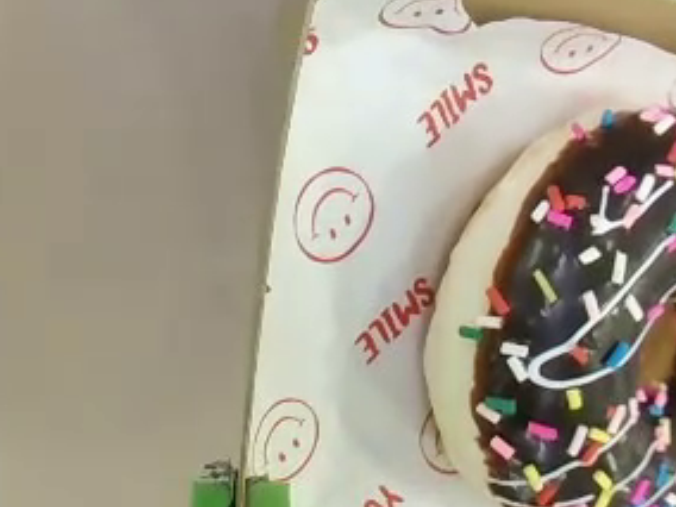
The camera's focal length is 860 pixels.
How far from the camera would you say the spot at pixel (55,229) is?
About 46.1 centimetres.
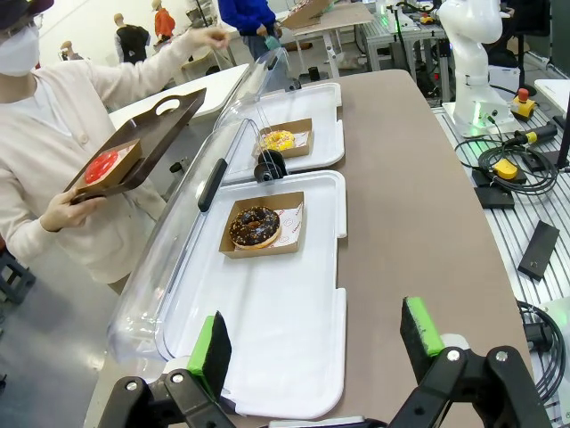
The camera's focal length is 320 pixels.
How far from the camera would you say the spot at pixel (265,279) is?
About 50.7 centimetres.
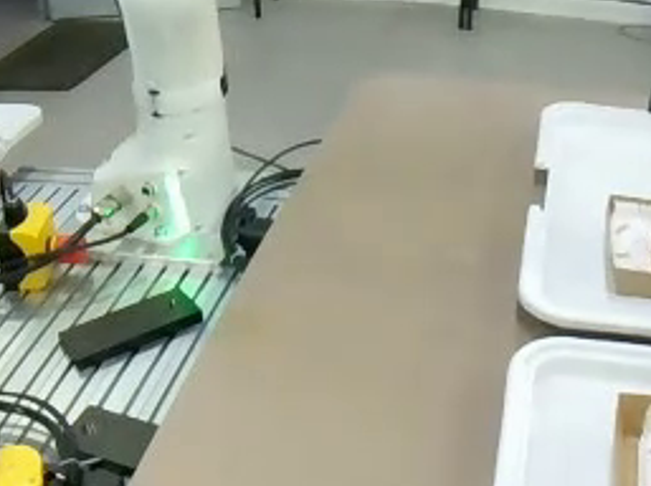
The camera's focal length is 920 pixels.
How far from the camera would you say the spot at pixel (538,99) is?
About 114.3 centimetres.
